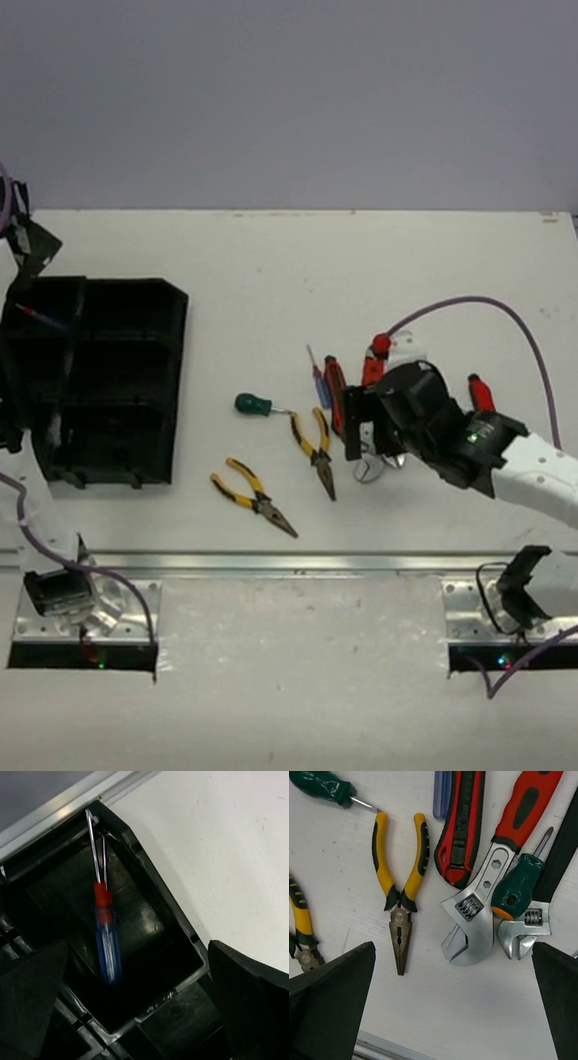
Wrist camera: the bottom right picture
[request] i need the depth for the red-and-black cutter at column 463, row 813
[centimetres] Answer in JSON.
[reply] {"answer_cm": 24.6}
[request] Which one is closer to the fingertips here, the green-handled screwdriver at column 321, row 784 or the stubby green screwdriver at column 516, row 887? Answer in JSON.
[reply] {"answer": "stubby green screwdriver"}
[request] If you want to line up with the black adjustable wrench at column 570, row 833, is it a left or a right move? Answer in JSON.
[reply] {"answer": "right"}
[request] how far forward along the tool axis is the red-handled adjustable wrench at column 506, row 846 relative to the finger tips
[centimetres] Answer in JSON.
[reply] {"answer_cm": 12.3}
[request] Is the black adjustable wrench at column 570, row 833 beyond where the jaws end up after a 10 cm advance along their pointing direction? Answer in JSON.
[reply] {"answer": true}
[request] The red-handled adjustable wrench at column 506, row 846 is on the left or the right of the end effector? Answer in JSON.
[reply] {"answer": "right"}
